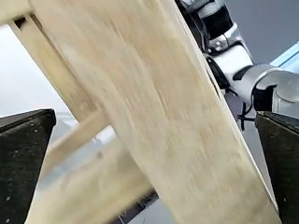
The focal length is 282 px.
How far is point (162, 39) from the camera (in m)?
0.078
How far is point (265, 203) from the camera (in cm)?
8.8
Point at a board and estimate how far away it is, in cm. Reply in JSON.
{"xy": [114, 56], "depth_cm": 7.9}
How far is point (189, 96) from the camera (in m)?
0.082
